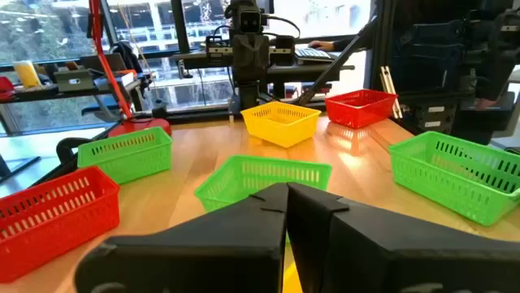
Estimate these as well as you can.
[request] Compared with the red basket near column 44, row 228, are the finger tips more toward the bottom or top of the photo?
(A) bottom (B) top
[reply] B
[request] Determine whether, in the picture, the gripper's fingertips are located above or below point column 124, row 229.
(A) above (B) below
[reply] A
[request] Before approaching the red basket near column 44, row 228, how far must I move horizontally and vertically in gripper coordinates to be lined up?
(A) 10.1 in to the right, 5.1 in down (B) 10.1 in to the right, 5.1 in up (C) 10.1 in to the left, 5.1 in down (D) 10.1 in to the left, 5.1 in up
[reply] C
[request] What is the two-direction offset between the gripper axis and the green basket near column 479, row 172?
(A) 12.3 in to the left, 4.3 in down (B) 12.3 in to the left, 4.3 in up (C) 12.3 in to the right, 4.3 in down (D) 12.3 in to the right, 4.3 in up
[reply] C
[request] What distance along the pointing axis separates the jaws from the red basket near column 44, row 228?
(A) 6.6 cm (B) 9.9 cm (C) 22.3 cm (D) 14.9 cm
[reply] D
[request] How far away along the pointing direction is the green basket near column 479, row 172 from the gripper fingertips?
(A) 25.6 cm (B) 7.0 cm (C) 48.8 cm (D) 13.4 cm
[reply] A
